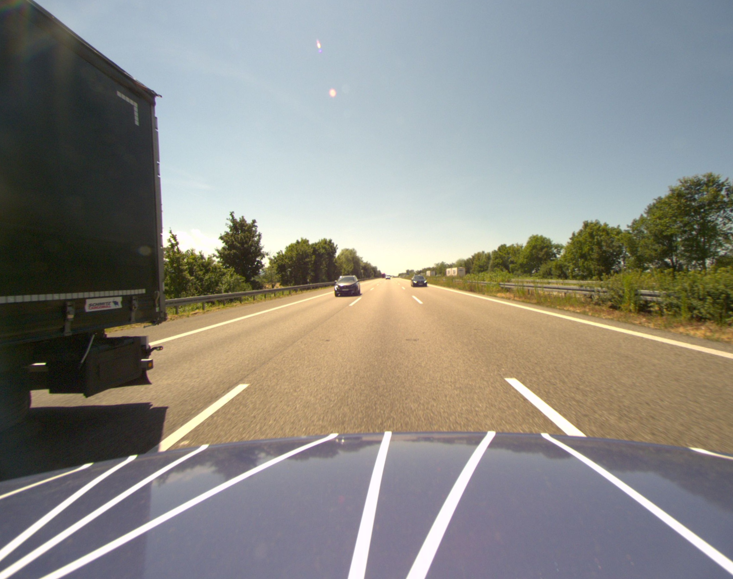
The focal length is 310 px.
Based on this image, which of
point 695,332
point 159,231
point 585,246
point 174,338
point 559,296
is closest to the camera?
point 159,231

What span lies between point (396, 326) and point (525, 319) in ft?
15.0

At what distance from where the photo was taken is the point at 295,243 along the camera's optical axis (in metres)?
54.8

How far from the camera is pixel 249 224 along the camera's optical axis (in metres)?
33.8

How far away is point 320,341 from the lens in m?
8.09

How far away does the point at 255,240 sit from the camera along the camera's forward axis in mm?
31744

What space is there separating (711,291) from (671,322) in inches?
52.5

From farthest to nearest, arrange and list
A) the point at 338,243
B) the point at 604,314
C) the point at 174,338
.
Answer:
the point at 338,243 > the point at 604,314 > the point at 174,338

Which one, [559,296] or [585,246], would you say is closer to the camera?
[559,296]

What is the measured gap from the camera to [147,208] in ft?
13.0

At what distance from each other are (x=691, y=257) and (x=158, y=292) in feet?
137

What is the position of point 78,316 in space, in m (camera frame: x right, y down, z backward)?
(-2.76, 0.25, -3.16)

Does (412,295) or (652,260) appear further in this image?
(652,260)

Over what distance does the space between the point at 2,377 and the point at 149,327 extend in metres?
1.17

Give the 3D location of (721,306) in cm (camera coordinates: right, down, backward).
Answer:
(851, 41, -673)

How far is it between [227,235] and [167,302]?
105ft

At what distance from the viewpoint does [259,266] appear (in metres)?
33.7

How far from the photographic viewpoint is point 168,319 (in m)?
4.36

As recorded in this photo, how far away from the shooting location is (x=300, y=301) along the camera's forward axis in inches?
830

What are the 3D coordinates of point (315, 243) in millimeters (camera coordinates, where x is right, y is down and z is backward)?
(-9125, -8428, -55910)

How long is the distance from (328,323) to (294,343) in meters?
3.13

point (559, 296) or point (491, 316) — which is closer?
point (491, 316)

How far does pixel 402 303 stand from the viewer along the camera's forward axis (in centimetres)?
1718
